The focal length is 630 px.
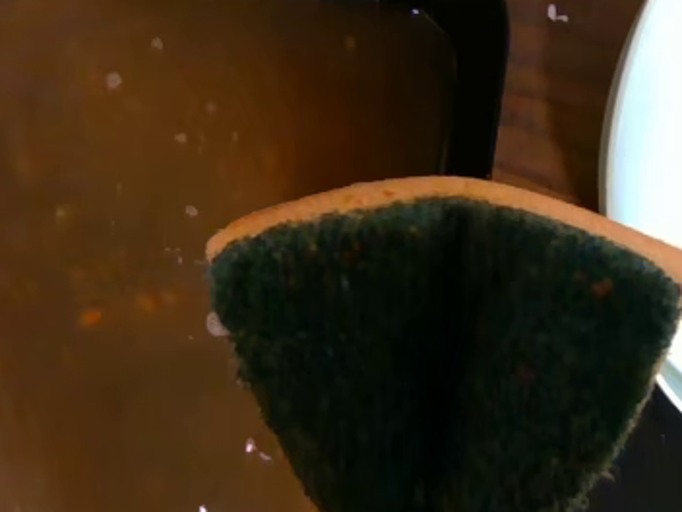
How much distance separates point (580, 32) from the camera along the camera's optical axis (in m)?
0.183

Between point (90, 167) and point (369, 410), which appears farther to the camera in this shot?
point (90, 167)

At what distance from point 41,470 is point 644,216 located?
18.2 cm

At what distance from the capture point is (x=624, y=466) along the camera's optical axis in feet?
0.607

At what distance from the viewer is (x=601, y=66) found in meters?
0.183

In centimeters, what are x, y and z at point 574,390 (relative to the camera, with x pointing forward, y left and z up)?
(6.3, -2.5, -1.4)

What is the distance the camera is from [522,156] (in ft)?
0.600

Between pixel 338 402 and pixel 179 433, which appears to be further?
pixel 179 433

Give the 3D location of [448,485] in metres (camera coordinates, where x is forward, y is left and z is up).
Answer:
(0.066, -0.012, -0.025)

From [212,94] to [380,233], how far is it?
13.2 cm

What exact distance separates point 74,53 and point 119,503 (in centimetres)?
12.6

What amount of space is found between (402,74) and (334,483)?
0.464 feet

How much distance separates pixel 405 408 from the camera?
0.068 metres

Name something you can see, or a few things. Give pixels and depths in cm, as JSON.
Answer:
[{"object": "smaller rectangular dark tray", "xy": [0, 231], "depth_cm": 18.7}]

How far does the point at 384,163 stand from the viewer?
0.186 meters

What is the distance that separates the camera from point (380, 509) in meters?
0.066

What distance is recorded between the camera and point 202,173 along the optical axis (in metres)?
0.186
